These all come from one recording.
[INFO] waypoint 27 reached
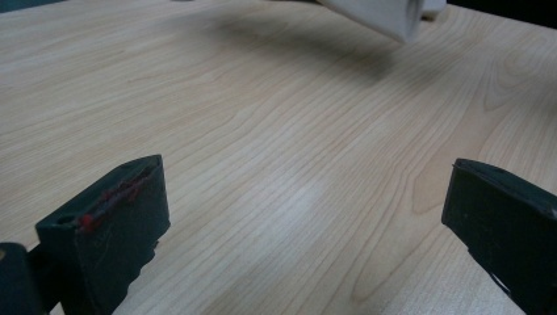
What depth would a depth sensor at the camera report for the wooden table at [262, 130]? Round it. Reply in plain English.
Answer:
From the viewpoint of this photo, the wooden table at [262, 130] is 8 inches away.
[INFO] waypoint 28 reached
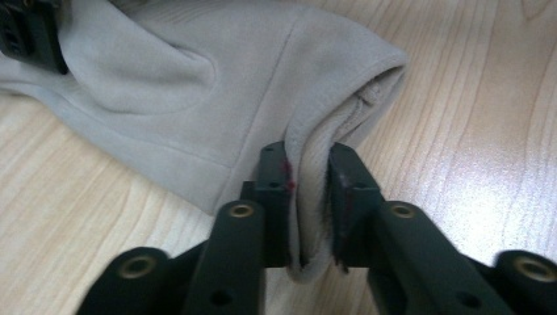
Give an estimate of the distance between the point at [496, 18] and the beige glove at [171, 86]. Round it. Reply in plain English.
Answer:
distance from the point at [496, 18] to the beige glove at [171, 86] is roughly 6 inches
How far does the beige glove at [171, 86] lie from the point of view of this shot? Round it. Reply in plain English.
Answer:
The distance from the camera to the beige glove at [171, 86] is 5 inches.
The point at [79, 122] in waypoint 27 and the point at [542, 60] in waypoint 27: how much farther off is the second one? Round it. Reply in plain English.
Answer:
The point at [542, 60] in waypoint 27 is more remote from the camera than the point at [79, 122] in waypoint 27 by 3 inches.
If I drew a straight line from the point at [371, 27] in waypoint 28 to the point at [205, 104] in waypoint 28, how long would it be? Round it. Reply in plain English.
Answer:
The point at [371, 27] in waypoint 28 and the point at [205, 104] in waypoint 28 are 3 inches apart.
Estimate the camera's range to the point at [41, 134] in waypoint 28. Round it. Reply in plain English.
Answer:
The depth of the point at [41, 134] in waypoint 28 is 6 inches.
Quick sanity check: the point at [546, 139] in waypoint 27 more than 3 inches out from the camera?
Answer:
yes
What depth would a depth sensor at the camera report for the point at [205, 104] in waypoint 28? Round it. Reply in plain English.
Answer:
The distance between the lens and the point at [205, 104] in waypoint 28 is 5 inches.
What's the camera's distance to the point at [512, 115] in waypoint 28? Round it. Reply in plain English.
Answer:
The point at [512, 115] in waypoint 28 lies at roughly 4 inches from the camera.
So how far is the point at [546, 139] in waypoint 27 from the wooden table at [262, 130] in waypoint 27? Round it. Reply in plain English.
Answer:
Taking depth into account, the point at [546, 139] in waypoint 27 and the wooden table at [262, 130] in waypoint 27 are 8 inches apart.
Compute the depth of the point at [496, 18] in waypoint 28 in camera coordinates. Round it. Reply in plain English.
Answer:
The camera is separated from the point at [496, 18] in waypoint 28 by 5 inches.
